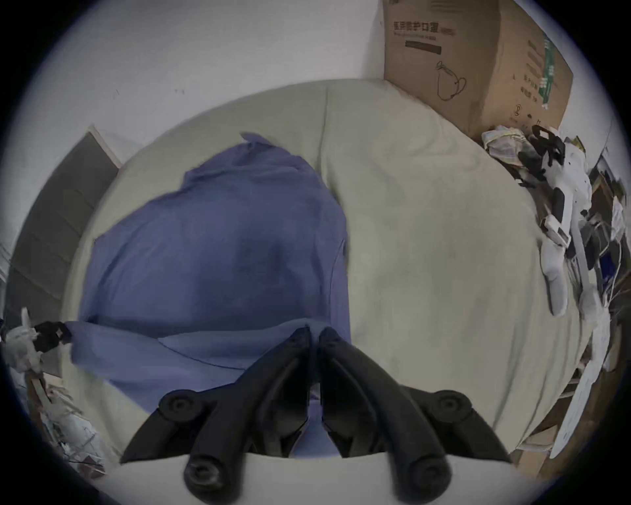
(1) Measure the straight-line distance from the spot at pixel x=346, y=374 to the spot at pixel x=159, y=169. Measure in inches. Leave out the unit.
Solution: 24.3
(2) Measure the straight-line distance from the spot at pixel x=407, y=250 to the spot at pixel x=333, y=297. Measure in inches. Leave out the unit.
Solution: 3.8
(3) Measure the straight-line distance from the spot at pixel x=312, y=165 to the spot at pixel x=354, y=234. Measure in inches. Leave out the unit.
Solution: 5.4
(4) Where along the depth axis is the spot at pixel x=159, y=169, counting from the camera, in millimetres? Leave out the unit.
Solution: 372
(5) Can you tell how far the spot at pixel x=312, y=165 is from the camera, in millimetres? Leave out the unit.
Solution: 266
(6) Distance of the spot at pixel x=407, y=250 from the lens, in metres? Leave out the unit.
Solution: 0.188
